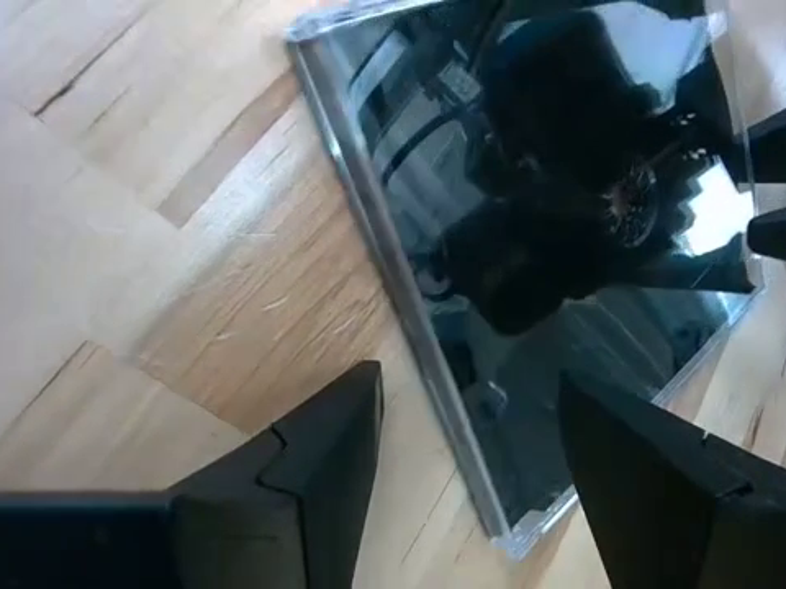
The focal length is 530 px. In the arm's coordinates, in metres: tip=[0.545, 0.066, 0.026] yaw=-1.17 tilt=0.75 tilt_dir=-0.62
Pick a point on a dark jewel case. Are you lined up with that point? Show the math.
Dark jewel case: at (559, 246)
Going straight down, the gripper lands at: (453, 387)
Offset right in the image: about 0.032 m
Offset up in the image: about 0.032 m
Image right, in the arm's axes = (cos(yaw), sin(yaw)) = (cos(-1.17), sin(-1.17)) = (0.390, -0.921)
Image up, in the arm's axes = (-sin(yaw), cos(yaw)) = (0.921, 0.390)
Move = offset right * image right + offset up * image up = 0.032 * (0.390, -0.921) + 0.032 * (0.921, 0.390) = (0.042, -0.017) m
New position = tip + move = (0.545, 0.066) + (0.042, -0.017) = (0.587, 0.049) m
Length of the move = sqrt(0.042^2 + (-0.017)^2) = 0.045 m
Lined up (within 0.02 m)? 0.045 >= 0.02, so no
